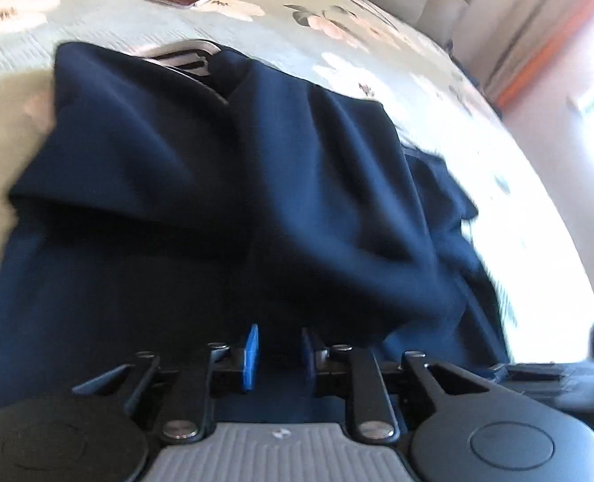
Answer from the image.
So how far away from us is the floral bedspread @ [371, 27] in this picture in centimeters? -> 92.6 centimeters
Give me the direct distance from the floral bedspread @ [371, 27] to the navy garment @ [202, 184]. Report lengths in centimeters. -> 103.5 centimeters
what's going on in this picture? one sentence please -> a robot gripper is held over a rumpled navy garment lying on a pale surface covered in a floral print.
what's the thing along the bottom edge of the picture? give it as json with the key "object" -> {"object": "robot gripper"}
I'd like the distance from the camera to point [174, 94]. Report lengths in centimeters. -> 24.3 centimeters
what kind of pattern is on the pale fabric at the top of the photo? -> a floral print
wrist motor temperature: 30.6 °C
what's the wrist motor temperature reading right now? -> 30.6 °C
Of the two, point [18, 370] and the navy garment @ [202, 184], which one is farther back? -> the navy garment @ [202, 184]
